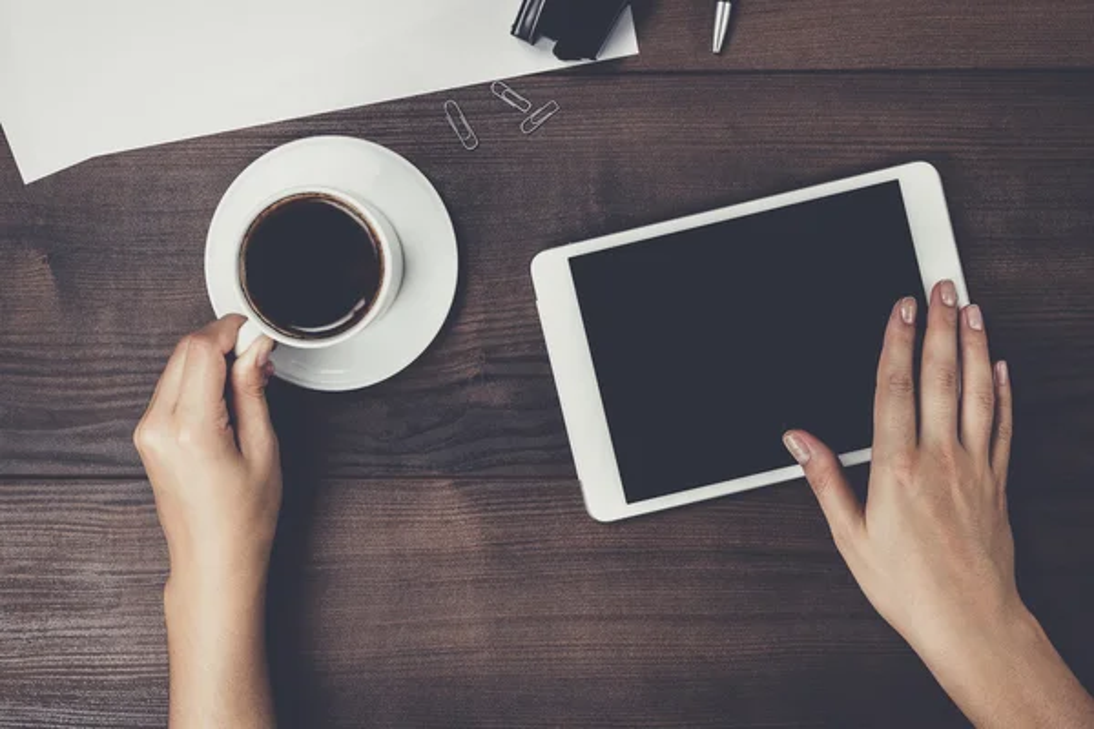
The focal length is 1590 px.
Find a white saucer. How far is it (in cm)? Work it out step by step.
Location: (403, 217)
Opposite edges: (281, 146), (414, 359)
Size in the image = √((414 - 281)² + (359 - 146)²) = 251 px
True size ≈ 12.1 cm
Distance = focal length · true size / size in the image = 1590 · 12.1 / 251 = 76.6 cm
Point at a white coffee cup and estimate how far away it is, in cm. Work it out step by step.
Location: (338, 327)
Opposite edges: (236, 341), (389, 223)
Size in the image = √((389 - 236)² + (341 - 223)²) = 193 px
True size ≈ 8.9 cm
Distance = focal length · true size / size in the image = 1590 · 8.9 / 193 = 73.3 cm
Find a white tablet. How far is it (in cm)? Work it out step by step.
Location: (733, 334)
Opposite edges: (569, 429), (945, 214)
Size in the image = √((945 - 569)² + (429 - 214)²) = 433 px
True size ≈ 21.0 cm
Distance = focal length · true size / size in the image = 1590 · 21.0 / 433 = 77.1 cm
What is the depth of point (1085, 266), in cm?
78.0
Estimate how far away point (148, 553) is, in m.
0.792
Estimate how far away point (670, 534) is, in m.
0.786
